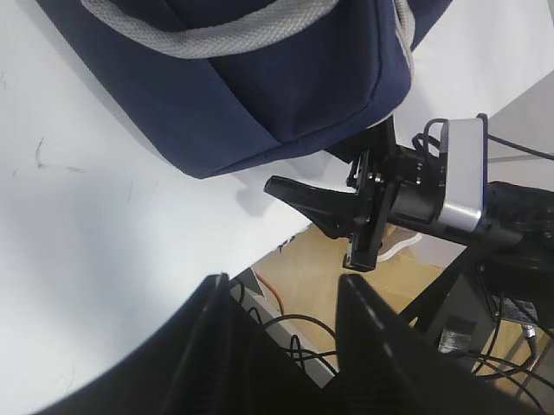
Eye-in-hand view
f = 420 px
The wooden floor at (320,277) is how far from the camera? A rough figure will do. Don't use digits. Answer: One thousand three hundred ninety millimetres
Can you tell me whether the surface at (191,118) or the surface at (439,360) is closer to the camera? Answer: The surface at (439,360)
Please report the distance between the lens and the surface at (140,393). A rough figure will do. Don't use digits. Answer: Sixty-five millimetres
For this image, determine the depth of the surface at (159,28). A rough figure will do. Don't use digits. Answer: One hundred ninety-seven millimetres
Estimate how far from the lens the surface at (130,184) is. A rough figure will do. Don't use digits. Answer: Three hundred four millimetres
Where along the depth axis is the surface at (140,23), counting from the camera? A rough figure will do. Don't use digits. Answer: One hundred ninety-one millimetres
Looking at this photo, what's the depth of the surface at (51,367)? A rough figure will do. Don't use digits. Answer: Two hundred seventy-five millimetres
